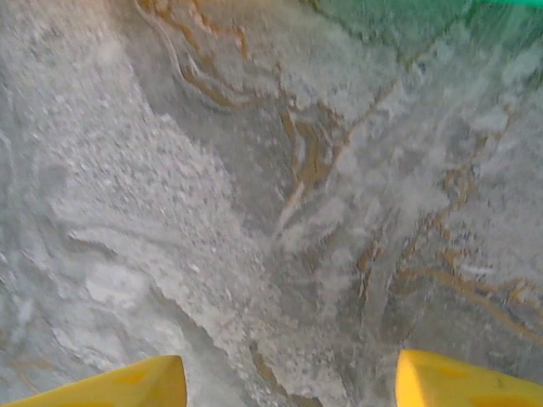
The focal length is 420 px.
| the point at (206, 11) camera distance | 0.168 meters |
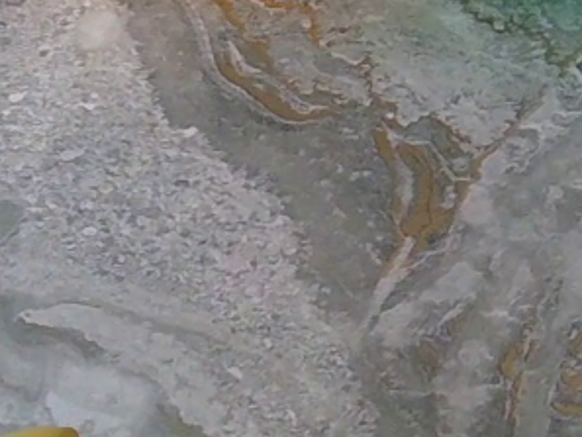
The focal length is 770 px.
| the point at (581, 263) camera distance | 0.164 meters |
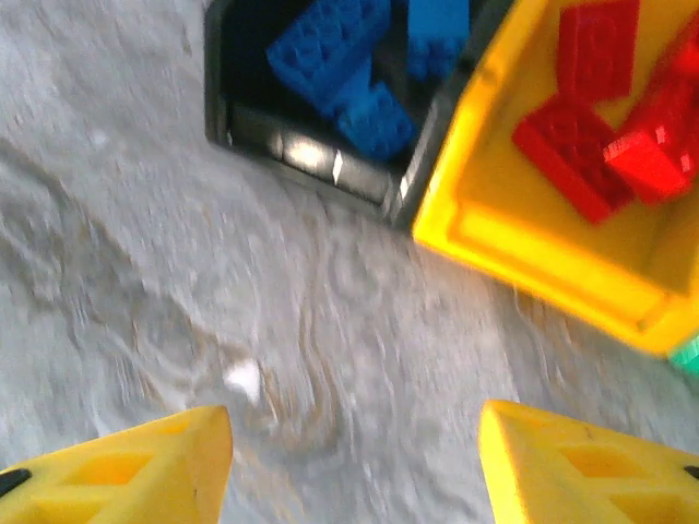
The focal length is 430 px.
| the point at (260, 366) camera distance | 0.225 meters |
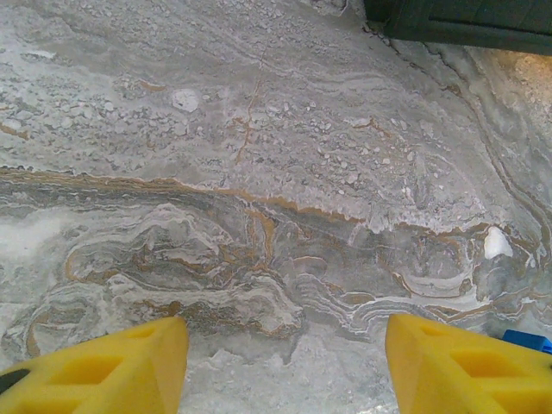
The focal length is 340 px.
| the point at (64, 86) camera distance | 0.126 meters |
